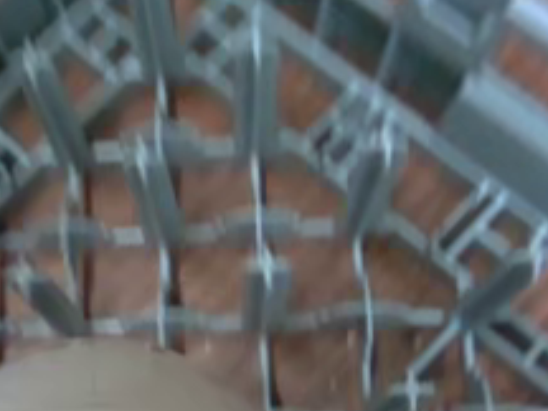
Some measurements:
**Depth reading at pixel (364, 394)? Tell me briefly.**
In camera coordinates, pixel (364, 394) has a depth of 31.9 cm.

**Pixel (376, 336): more than 80 cm from the lens or not? Yes or no?**
No

**Judging from the image, how far is pixel (232, 191) from pixel (430, 206)? Tell me briefly.**
In the real scene, pixel (232, 191) and pixel (430, 206) are separated by 7.8 cm, point to point.

**Let me know the depth of pixel (206, 105). Tell me briefly.**
Pixel (206, 105) sits 36.2 cm from the camera.

**Camera-to-pixel (232, 191) range? Tell me briefly.**
Pixel (232, 191) lies at roughly 34.7 cm from the camera.

**Distance from pixel (206, 105) to pixel (376, 336)? Tell me briefly.**
The straight-line distance between pixel (376, 336) and pixel (206, 105) is 12.0 cm.

**Checking: how far is pixel (518, 346) from pixel (364, 394)? Tell me briefly.**
Pixel (364, 394) lies at a distance from pixel (518, 346) of about 6.0 cm.

**Quick one: depth of pixel (402, 376)? Tell me briefly.**
The camera sees pixel (402, 376) at a depth of 32.3 cm.

